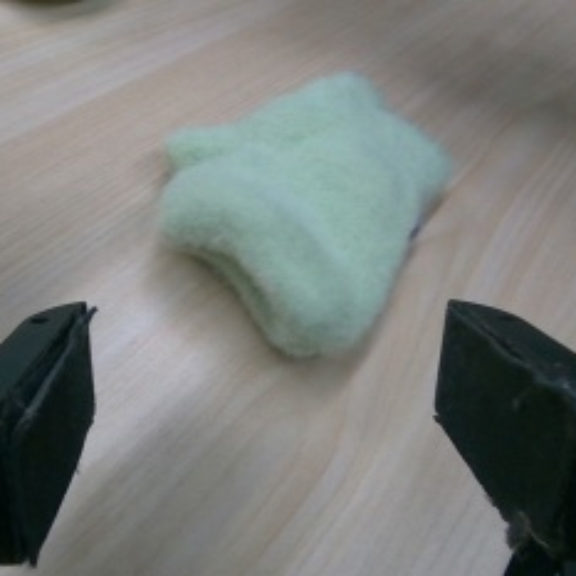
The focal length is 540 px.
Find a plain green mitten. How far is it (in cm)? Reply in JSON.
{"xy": [307, 203], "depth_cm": 15.5}
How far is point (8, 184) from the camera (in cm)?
16.6
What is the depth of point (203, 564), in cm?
12.0
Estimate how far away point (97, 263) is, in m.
0.158
